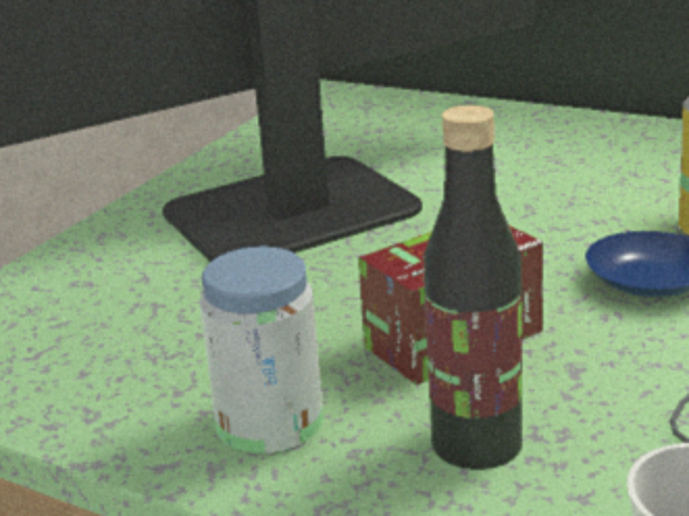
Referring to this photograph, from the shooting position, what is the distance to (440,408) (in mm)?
739

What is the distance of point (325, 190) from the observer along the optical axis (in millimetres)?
1093

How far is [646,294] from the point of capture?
90.4 centimetres

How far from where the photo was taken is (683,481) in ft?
2.086

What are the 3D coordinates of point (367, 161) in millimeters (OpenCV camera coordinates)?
(24, -104, 1225)

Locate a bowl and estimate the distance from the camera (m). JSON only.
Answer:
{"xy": [650, 263], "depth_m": 0.970}

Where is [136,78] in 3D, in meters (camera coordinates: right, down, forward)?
(-0.182, -0.157, 0.984)

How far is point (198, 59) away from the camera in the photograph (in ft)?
3.301

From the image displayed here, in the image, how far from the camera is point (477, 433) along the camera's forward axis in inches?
28.86

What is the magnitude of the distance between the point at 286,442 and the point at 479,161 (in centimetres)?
23.4

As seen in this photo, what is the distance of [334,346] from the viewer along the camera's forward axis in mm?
891

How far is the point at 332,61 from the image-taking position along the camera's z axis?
107.4cm

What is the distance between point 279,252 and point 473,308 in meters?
0.144
